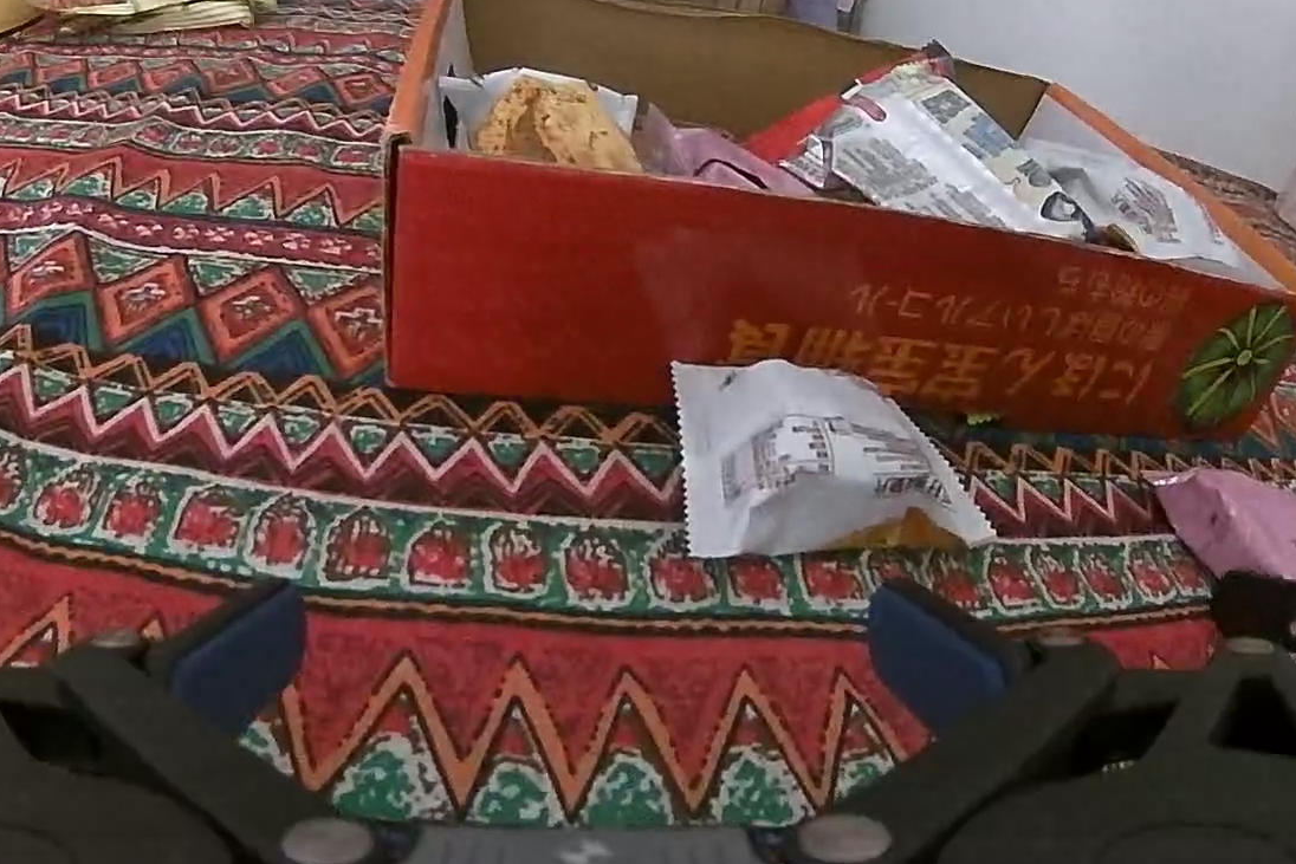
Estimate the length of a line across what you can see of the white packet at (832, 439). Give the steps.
Real size ≈ 4.1 cm
Edge pixels: (829, 369), (837, 541)
Apparent size = √((837 - 829)² + (541 - 369)²) = 172 px
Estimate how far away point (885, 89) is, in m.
0.302
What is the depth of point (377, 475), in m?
0.202
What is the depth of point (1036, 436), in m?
0.261
